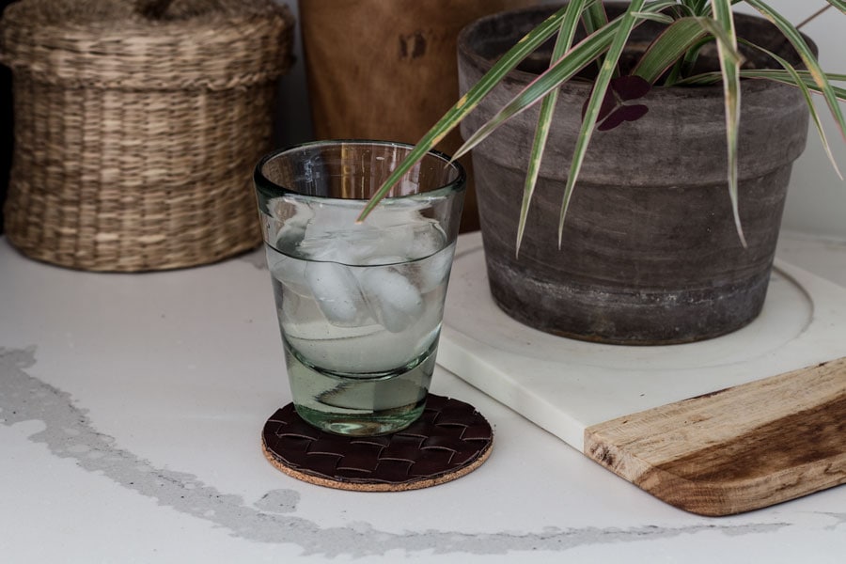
**Question:** Measure longest side of the woven leather coaster at <382, 454>.
[A] 97 mm
[B] 10 mm
[C] 46 mm
[D] 22 mm
**Answer:** [A]

**Question:** Let's figure out how wide the glass of ice water at <359, 278> is.
[A] 172 mm
[B] 74 mm
[C] 48 mm
[D] 113 mm
**Answer:** [B]

**Question:** Could you tell me whether the ice cube at <391, 298> would fit into a gap 50 mm wide?
[A] No
[B] Yes
**Answer:** [B]

**Question:** Tell me the distance between the woven leather coaster at <382, 454> and the ice cube at <391, 298>.
[A] 332 mm
[B] 70 mm
[C] 153 mm
[D] 32 mm
**Answer:** [B]

**Question:** At what distance from the camera does the ice cube at <391, 298> appear?
[A] 758 mm
[B] 416 mm
[C] 125 mm
[D] 228 mm
**Answer:** [A]

